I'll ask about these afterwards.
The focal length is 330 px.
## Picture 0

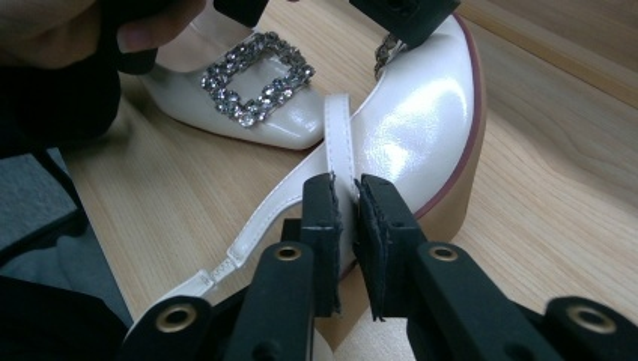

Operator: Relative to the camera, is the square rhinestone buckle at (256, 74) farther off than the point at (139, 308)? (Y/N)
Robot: Y.
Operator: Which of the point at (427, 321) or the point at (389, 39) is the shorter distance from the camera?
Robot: In the depth comparison of the point at (427, 321) and the point at (389, 39), the closer one is the point at (427, 321).
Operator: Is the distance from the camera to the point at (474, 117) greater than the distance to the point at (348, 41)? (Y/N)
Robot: N.
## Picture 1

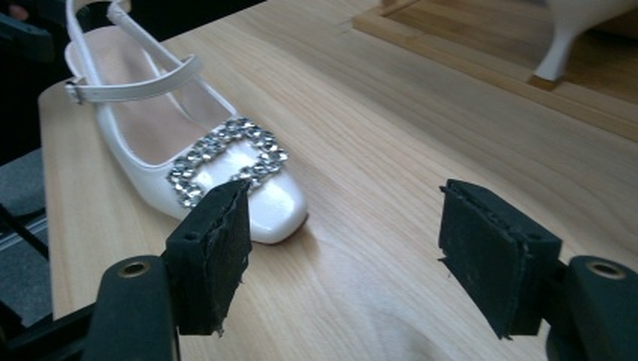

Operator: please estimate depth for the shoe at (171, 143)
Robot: From the lens, the shoe at (171, 143) is about 200 millimeters away.
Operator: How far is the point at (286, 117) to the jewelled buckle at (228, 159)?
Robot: The distance of the point at (286, 117) from the jewelled buckle at (228, 159) is about 98 millimeters.
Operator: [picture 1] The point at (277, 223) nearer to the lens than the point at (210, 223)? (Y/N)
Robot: N.
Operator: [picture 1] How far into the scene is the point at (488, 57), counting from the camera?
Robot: In camera coordinates, the point at (488, 57) has a depth of 254 millimeters.
